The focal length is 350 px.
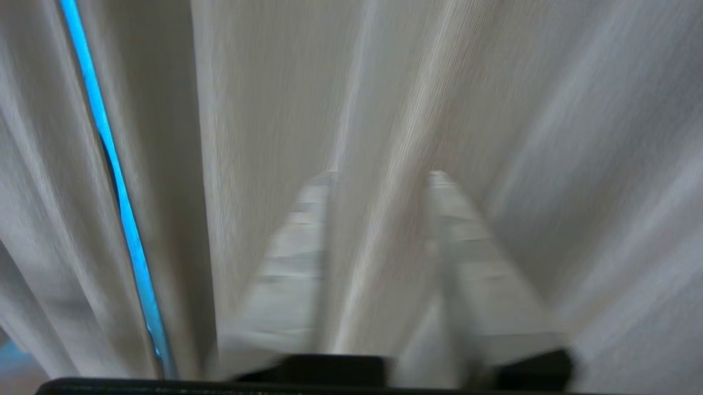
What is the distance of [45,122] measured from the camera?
0.399m

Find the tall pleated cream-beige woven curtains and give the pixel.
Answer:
[263,137]

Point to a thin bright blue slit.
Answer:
(122, 197)

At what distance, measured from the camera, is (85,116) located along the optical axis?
1.296ft

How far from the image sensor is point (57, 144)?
0.415 m
